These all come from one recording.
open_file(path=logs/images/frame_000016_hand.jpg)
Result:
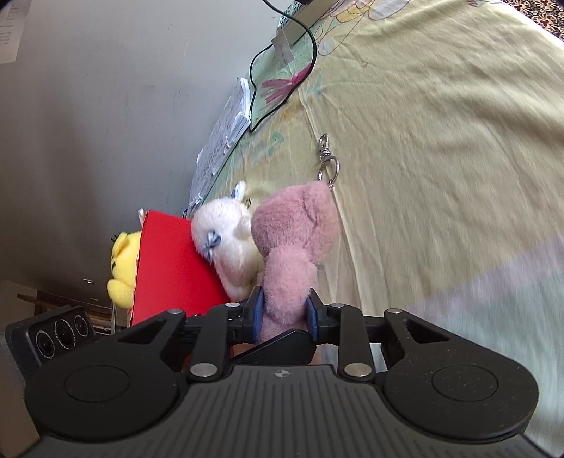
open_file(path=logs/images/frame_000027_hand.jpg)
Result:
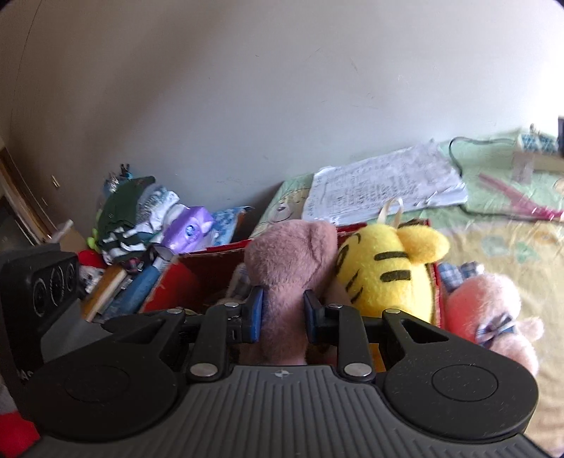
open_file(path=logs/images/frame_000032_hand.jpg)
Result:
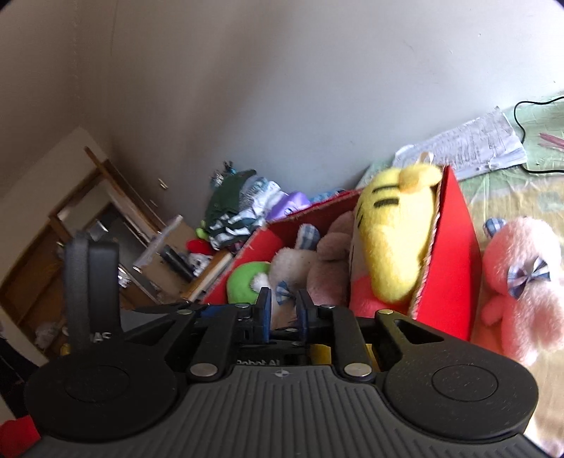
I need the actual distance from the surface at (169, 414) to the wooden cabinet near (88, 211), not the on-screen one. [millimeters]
3808 millimeters
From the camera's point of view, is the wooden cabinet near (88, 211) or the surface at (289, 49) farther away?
The wooden cabinet near (88, 211), I'd say.
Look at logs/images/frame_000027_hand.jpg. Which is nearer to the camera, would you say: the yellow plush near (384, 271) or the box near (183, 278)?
The yellow plush is closer to the camera.
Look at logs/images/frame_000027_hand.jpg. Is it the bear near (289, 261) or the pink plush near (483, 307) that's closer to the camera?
The bear.
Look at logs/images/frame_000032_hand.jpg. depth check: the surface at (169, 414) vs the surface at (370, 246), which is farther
The surface at (370, 246) is further.
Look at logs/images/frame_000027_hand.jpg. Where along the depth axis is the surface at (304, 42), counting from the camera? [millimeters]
The surface at (304, 42) sits about 457 millimeters away.
